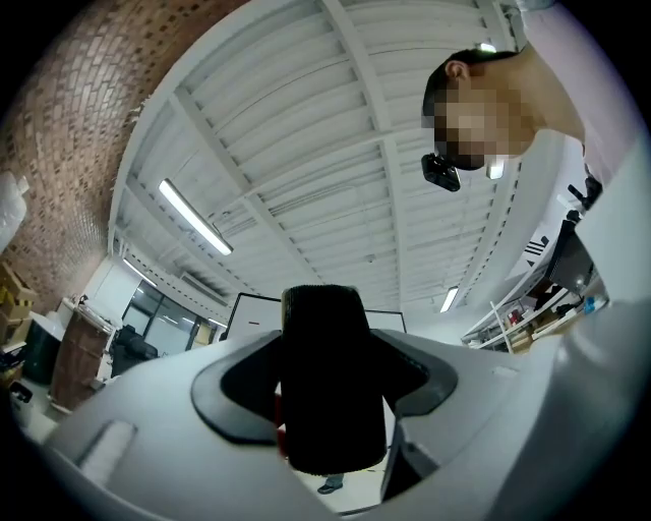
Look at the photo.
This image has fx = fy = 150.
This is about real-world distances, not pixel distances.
Q1. Measure the spot at (342, 119) to the spot at (242, 262), straight line. Roughly is fine.
A1. About 2.6 m.

Q2. For this photo, is the spot at (288, 132) or the spot at (381, 299) closer to the camera?
A2. The closer one is the spot at (288, 132).

Q3. Need to know if the spot at (378, 159) is further from the camera than the spot at (242, 262).
A3. no

Q4. Give me the range from the camera to the spot at (413, 293). Roughly is fine.
A4. Close to 3.2 m.

